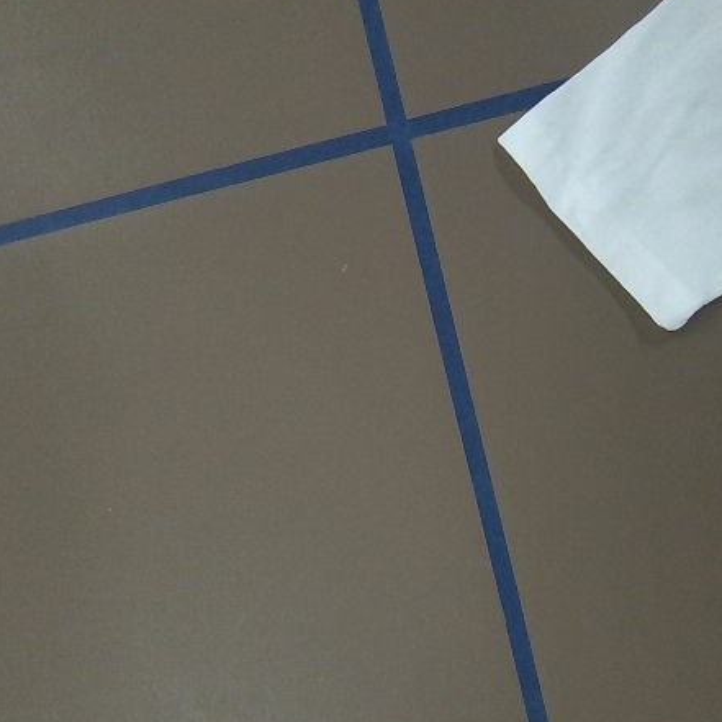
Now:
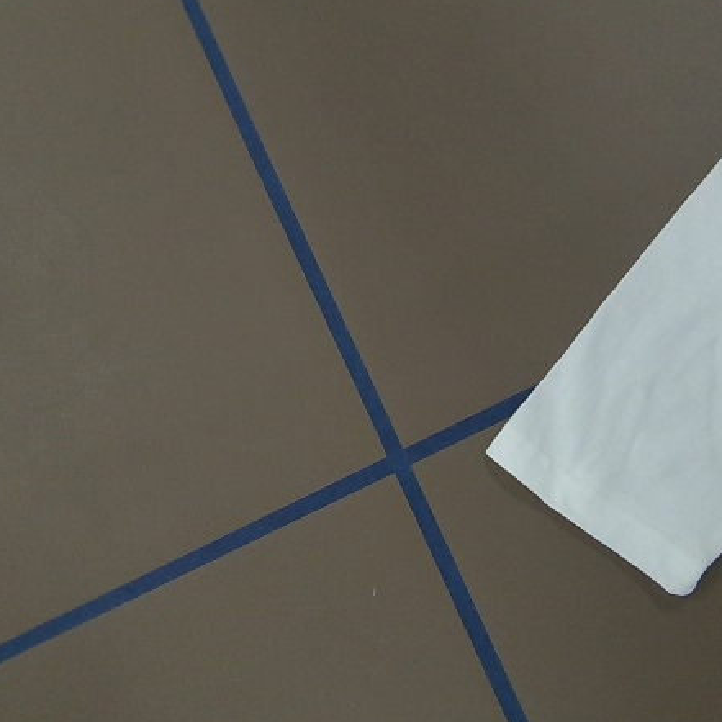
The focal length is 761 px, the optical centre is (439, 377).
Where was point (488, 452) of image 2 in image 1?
[501, 140]
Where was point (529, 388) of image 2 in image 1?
[562, 79]
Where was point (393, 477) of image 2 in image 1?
[389, 148]
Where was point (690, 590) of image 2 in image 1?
[678, 325]
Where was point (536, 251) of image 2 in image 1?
out of view
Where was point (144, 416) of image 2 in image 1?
[117, 21]
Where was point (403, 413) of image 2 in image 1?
[415, 78]
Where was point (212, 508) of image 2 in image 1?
[180, 141]
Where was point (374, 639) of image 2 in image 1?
[336, 315]
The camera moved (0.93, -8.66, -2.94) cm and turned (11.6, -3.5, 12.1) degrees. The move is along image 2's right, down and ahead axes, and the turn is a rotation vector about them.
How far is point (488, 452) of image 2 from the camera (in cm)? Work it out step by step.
In image 1: (501, 140)
Lens distortion: small
Without the rotation = (501, 140) rotated by (-11.6, 3.5, -12.1) degrees = (511, 287)
Parallax in y = 287 - 452 = -165 px
Pixels from centre = 287 - 377 = -90 px
Depth = (focal length × move down - pixels from centre × move ahead) / parallax = (761 × (-8.66) - (-90) × (-2.94)) / (-165) = (-6590.26 - 264.6) / (-165) = -6854.86 / (-165) = 41.5 cm
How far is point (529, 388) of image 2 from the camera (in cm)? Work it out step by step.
In image 1: (562, 79)
Lens distortion: small
Without the rotation = (562, 79) rotated by (-11.6, 3.5, -12.1) degrees = (555, 220)
Parallax in y = 220 - 388 = -168 px
Pixels from centre = 220 - 377 = -157 px
Depth = (focal length × move down - pixels from centre × move ahead) / parallax = (761 × (-8.66) - (-157) × (-2.94)) / (-168) = (-6590.26 - 461.58) / (-168) = -7051.84 / (-168) = 42.0 cm
